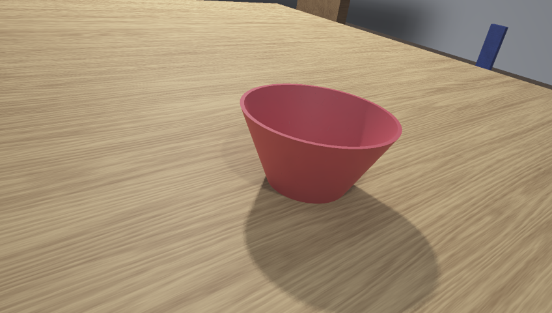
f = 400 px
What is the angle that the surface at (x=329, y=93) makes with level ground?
about 65 deg

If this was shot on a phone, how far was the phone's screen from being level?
about 62 deg

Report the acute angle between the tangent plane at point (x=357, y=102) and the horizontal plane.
about 65 deg

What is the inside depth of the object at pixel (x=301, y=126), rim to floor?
about 5 cm

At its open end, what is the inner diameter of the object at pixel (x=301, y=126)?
about 10 cm

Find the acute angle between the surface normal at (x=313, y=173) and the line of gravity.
about 66 deg

